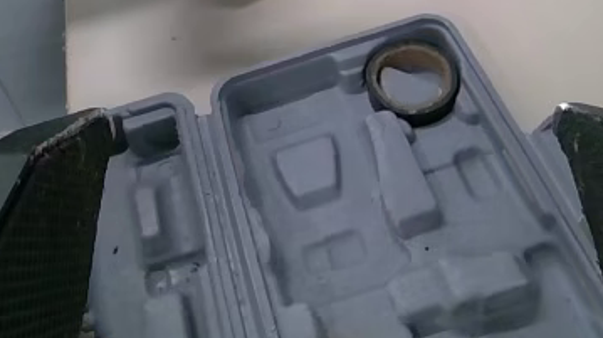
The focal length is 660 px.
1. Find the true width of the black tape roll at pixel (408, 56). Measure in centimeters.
approximately 4.4 centimeters
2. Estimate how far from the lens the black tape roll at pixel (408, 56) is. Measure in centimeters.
approximately 31.7 centimeters
